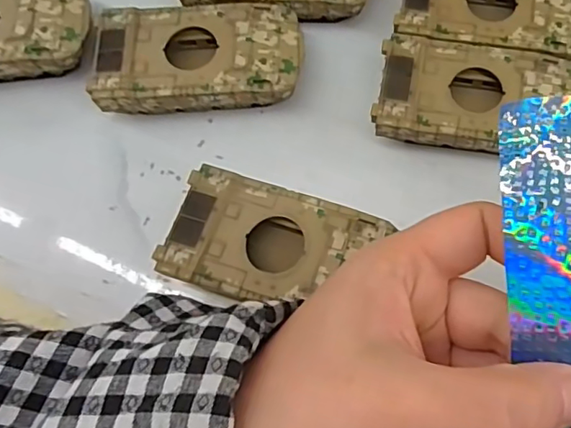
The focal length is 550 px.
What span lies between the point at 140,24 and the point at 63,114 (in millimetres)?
64

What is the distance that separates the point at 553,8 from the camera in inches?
9.84

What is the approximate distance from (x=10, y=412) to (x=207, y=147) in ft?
0.480

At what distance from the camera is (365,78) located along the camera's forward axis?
0.918ft

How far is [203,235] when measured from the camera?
0.797 feet

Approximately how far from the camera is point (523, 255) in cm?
15.0

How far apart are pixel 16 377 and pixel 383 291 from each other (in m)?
0.110

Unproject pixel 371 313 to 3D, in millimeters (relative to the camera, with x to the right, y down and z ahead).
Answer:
(26, 28, 157)

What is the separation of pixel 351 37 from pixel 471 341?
0.182 m

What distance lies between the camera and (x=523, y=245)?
0.494 ft

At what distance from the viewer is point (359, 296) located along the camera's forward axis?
6.32 inches

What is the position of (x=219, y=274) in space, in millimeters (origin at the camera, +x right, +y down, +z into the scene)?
(-24, 25, 239)

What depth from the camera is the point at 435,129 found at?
9.51 inches

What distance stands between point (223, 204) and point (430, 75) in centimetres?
11.1

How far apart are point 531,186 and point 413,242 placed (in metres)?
0.040

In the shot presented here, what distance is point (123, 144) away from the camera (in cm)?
29.3

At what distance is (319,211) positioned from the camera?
0.239 m

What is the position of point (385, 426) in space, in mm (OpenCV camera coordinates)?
(25, 52, 133)
